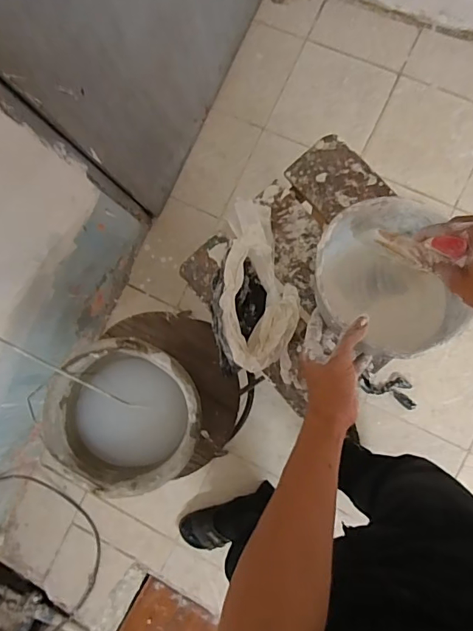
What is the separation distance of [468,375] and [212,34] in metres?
1.063

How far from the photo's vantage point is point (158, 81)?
990 mm

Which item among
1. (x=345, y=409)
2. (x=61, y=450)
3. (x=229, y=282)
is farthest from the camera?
(x=61, y=450)

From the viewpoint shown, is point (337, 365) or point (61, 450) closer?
point (337, 365)

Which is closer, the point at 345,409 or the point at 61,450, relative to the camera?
the point at 345,409

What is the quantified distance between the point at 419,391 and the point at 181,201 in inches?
32.92

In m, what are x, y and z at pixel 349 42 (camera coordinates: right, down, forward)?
(0.311, -0.754, 1.248)

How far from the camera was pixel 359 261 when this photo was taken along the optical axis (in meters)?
0.564

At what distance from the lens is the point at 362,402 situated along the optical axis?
47.01 inches

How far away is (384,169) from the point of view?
122.9 centimetres

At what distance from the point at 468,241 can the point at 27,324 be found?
0.879m

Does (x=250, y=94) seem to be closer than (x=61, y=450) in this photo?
No

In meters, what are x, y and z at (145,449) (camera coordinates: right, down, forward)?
(-0.179, 0.264, 0.892)

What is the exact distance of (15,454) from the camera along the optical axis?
44.98 inches

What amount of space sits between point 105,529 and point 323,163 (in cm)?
111.8

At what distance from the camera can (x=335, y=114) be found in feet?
4.069

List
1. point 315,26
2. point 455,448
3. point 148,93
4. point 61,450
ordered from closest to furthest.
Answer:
point 61,450
point 148,93
point 455,448
point 315,26

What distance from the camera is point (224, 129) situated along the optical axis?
129.3 cm

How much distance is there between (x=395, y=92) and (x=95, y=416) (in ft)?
3.685

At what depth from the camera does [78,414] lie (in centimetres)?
78.1

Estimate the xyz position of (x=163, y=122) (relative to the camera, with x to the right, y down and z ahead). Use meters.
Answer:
(-0.176, -0.465, 1.089)

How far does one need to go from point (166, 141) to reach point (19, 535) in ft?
3.689

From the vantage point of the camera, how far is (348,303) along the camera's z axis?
561mm
